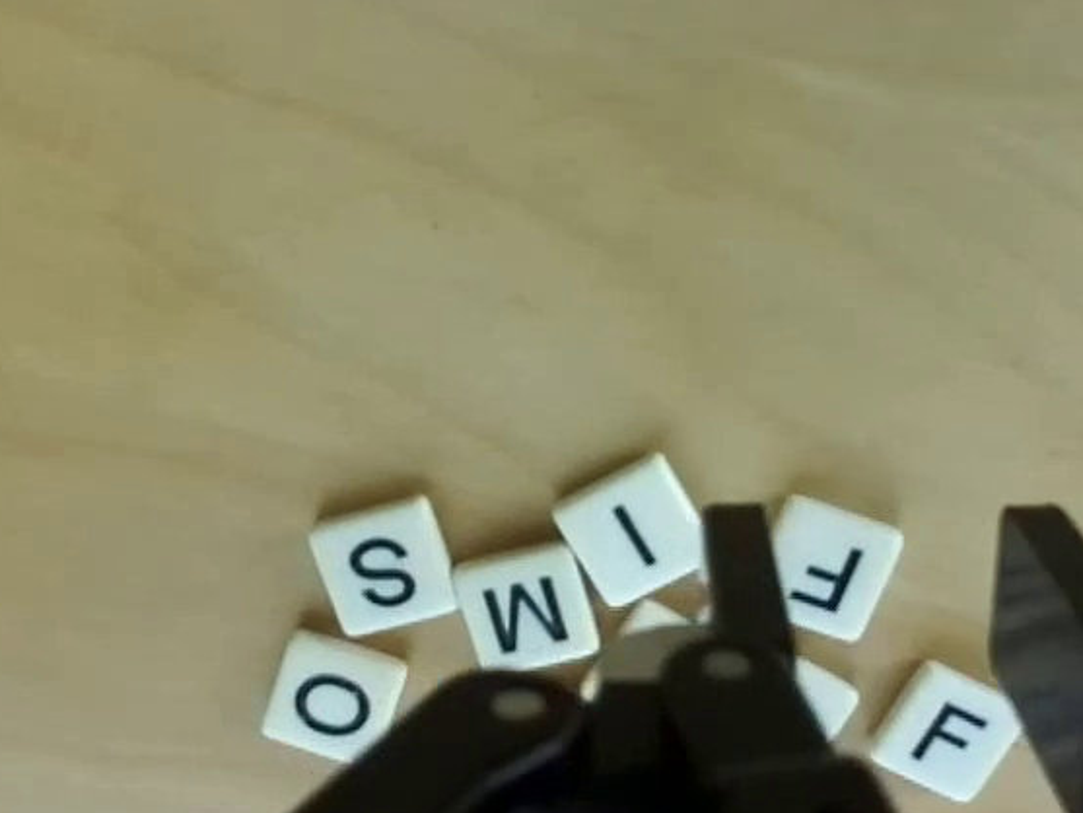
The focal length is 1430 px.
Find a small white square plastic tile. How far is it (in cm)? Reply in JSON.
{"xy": [835, 549], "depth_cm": 21.5}
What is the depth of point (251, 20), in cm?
19.0
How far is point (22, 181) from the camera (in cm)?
19.7
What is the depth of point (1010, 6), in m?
0.190
